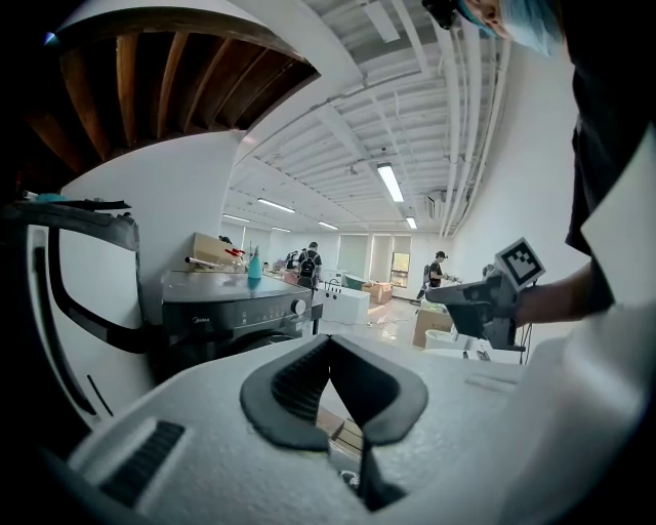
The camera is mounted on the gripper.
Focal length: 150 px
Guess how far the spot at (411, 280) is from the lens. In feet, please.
16.8
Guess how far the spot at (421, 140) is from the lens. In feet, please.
5.0
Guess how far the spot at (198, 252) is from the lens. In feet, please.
4.2
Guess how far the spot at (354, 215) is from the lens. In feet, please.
17.1
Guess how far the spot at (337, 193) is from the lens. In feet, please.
12.0
